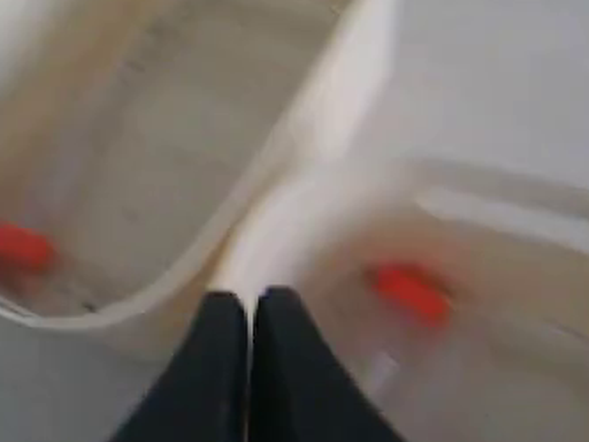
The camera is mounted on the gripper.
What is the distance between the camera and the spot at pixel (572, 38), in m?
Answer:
Estimated at 0.462 m.
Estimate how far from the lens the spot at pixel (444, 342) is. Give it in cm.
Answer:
Roughly 41.7 cm.
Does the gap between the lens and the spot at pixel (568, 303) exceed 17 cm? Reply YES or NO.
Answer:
YES.
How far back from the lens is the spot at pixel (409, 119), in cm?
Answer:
I'd estimate 46.0 cm.
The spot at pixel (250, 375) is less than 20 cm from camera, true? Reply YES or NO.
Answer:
YES.
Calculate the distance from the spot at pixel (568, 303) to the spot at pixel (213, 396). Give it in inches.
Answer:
Somewhere around 13.1 in.
